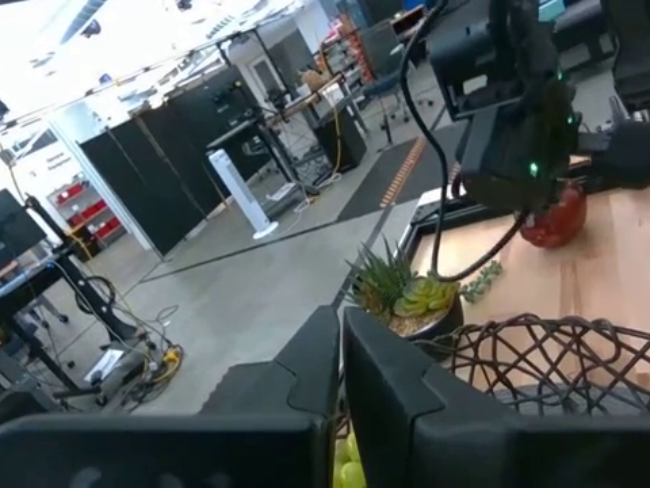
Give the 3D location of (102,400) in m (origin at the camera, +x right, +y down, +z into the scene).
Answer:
(-1.535, 1.077, 2.909)

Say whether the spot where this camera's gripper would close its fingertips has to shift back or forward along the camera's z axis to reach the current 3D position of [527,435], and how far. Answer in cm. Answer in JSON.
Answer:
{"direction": "back", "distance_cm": 7.4}

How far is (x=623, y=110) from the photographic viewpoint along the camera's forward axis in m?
0.614

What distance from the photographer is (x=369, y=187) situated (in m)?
3.940

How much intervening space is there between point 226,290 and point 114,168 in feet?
8.037

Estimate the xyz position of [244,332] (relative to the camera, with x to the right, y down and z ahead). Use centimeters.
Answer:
(-52.3, 57.2, 280.0)

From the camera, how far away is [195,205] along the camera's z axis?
215.63 inches

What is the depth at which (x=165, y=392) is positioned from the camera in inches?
104.30

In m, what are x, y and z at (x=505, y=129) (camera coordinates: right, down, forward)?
(0.136, -0.086, 0.338)

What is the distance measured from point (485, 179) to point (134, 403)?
2931mm

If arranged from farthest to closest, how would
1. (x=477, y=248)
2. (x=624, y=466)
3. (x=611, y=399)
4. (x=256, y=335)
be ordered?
(x=256, y=335)
(x=477, y=248)
(x=611, y=399)
(x=624, y=466)

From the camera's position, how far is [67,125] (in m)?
4.773

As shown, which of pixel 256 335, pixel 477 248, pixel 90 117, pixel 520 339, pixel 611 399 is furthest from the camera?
pixel 90 117

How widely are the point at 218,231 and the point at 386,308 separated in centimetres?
494.5

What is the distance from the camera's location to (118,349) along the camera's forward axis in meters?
3.245

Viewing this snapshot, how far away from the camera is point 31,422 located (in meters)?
0.033

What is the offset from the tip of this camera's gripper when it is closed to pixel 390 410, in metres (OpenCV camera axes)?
(0.006, 0.005, -0.043)

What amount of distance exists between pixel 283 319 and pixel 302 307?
140 mm

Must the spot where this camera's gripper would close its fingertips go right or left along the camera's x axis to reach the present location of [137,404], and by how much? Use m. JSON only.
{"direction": "left", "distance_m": 1.195}

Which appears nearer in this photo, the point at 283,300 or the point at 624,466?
the point at 624,466

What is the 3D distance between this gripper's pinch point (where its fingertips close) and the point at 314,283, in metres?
2.791

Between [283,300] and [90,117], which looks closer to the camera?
[283,300]

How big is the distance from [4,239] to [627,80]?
3284 millimetres

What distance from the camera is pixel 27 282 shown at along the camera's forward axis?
275.6cm

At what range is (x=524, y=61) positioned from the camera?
32.3 cm

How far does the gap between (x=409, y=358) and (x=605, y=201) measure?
0.609 m

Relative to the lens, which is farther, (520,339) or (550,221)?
(550,221)
